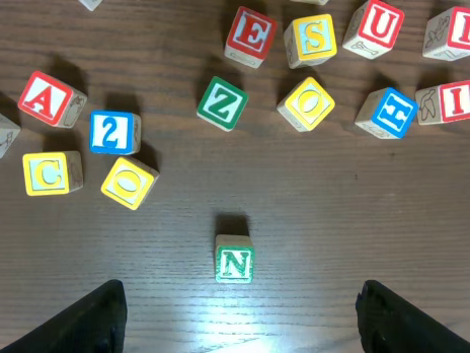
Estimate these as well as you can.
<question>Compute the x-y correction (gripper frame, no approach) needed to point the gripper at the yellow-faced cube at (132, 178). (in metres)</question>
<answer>left by 0.078 m, then down by 0.030 m</answer>
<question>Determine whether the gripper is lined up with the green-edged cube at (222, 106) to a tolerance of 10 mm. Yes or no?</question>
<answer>no</answer>
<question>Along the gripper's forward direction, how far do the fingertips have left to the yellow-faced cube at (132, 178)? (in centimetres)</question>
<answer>14.6 cm</answer>
